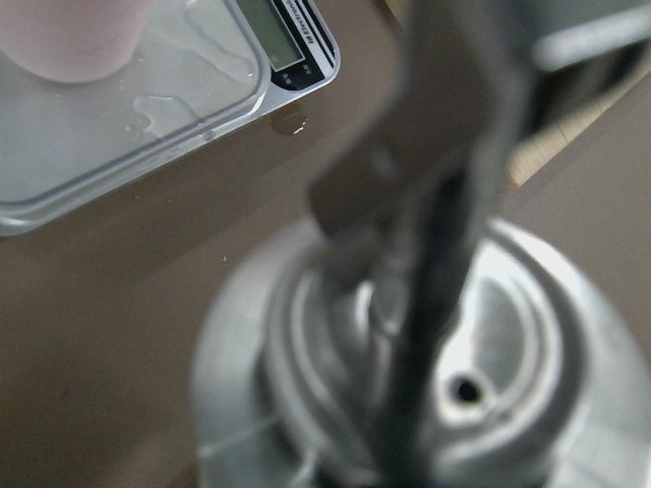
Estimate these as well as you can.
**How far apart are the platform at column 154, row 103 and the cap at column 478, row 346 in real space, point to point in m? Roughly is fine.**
Approx. 0.17 m

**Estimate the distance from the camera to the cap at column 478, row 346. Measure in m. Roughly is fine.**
Approx. 0.17 m

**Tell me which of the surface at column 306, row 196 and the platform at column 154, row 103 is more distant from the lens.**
The surface at column 306, row 196

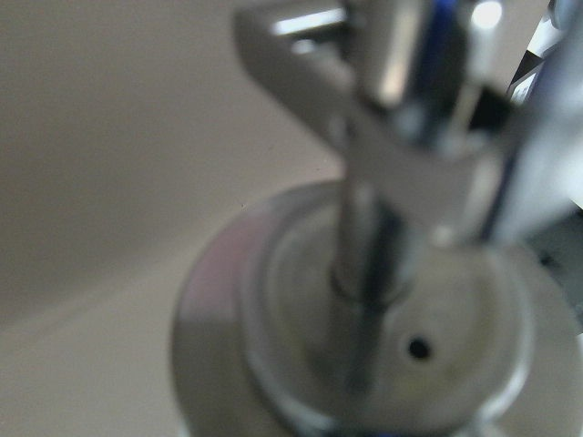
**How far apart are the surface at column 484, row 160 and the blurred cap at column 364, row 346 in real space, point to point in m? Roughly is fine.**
Approx. 0.08 m

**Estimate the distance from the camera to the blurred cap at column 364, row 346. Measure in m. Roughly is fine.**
Approx. 0.15 m

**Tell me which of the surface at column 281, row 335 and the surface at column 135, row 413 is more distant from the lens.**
The surface at column 135, row 413

